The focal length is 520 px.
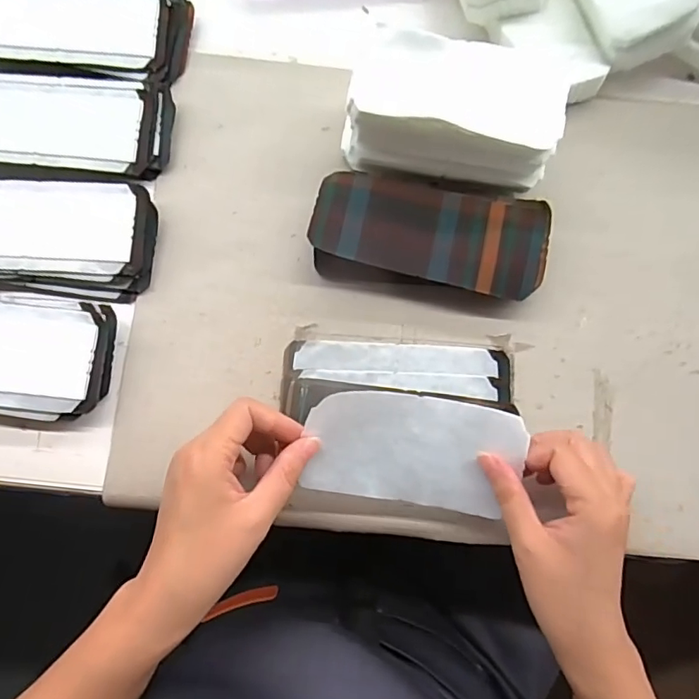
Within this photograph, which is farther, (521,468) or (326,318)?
(326,318)

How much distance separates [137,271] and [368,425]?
208 mm

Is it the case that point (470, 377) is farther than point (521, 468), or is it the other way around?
point (470, 377)

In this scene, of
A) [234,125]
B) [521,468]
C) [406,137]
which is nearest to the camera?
[521,468]

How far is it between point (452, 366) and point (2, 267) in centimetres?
34.0

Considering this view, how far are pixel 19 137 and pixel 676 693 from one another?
2.738ft

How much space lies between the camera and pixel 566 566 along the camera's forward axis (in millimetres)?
292

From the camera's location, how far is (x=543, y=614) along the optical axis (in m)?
0.300

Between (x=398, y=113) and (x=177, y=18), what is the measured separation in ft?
0.719

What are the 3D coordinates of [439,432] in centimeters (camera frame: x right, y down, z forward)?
(5.9, 5.5, 33.9)

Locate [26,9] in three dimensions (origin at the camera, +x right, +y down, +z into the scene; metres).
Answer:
(-0.263, -0.276, 0.420)

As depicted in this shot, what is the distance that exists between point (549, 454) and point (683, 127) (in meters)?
0.322

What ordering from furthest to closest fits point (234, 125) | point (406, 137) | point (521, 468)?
point (234, 125) → point (406, 137) → point (521, 468)

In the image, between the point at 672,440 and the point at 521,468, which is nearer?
the point at 521,468

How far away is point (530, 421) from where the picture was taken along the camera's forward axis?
0.380 metres

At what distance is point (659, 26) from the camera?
0.392 metres

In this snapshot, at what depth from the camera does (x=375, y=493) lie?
0.338 metres

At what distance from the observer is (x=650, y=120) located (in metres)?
0.438

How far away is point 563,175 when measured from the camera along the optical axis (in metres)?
0.428

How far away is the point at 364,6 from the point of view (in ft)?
1.473

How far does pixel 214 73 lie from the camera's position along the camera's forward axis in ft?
1.424

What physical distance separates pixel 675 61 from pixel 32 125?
0.523 metres

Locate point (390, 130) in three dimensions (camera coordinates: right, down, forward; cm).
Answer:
(2.9, -15.5, 36.5)
